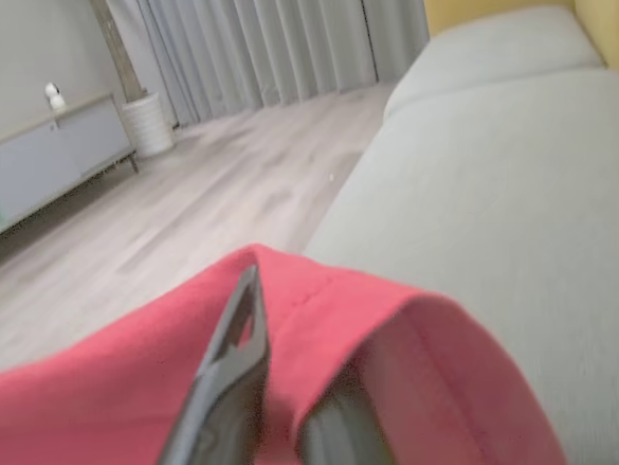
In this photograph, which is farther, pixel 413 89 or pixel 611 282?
pixel 413 89

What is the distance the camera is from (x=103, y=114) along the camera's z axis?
2896 millimetres

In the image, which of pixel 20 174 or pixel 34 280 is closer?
pixel 34 280

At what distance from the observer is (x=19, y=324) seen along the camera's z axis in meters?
1.655

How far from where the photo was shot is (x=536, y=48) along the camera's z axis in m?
1.547

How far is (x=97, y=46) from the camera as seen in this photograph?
3381 millimetres

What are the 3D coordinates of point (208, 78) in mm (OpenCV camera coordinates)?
(-762, -1159, 3910)

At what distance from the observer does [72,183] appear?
264.0 cm

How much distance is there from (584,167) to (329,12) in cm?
304.6

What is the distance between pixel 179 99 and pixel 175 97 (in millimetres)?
39

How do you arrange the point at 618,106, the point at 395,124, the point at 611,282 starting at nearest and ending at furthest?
the point at 611,282
the point at 618,106
the point at 395,124

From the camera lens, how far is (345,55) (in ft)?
11.739

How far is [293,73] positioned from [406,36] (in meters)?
0.805

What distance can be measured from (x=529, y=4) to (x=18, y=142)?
7.790 ft

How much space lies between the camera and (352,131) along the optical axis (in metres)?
2.650

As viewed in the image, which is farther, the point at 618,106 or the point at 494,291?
the point at 618,106

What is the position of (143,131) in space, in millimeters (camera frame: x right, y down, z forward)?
(-1075, -650, 3313)

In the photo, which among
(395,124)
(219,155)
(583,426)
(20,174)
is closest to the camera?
(583,426)

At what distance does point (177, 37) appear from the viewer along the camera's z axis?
381.3 centimetres

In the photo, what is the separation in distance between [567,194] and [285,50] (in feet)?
10.639

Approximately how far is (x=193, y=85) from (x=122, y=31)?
2.163ft

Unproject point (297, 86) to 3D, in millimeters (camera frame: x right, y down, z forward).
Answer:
(-88, -1045, 3751)

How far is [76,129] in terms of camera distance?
2695 millimetres
